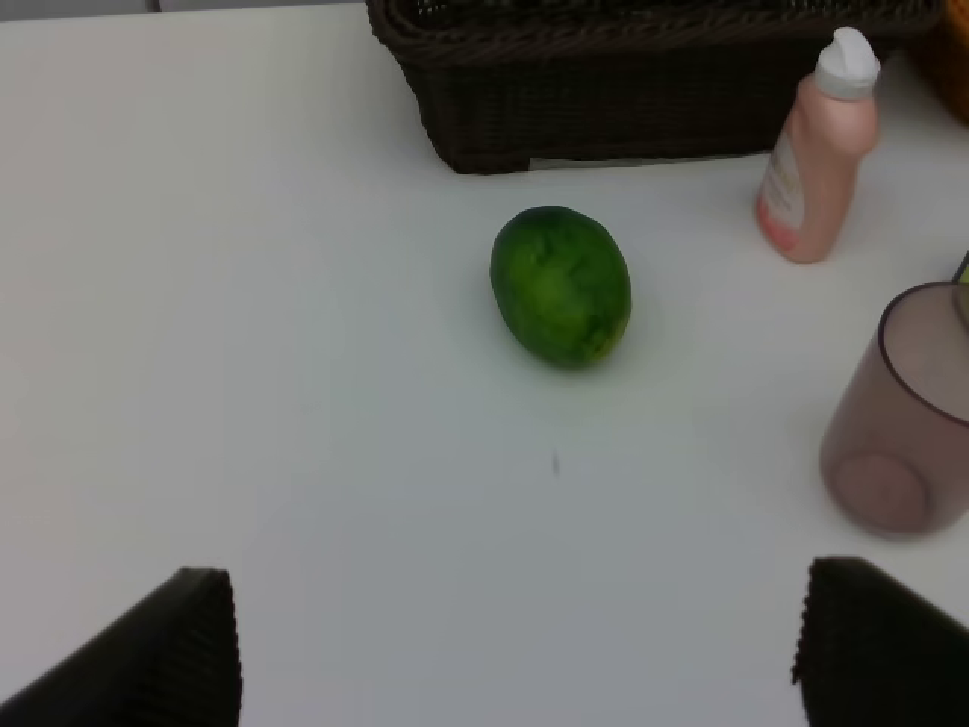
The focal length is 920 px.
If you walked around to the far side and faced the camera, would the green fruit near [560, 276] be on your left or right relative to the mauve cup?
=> Right
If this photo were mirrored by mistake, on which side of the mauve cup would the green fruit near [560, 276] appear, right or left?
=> Right
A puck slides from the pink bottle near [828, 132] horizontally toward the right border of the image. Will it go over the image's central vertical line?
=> No
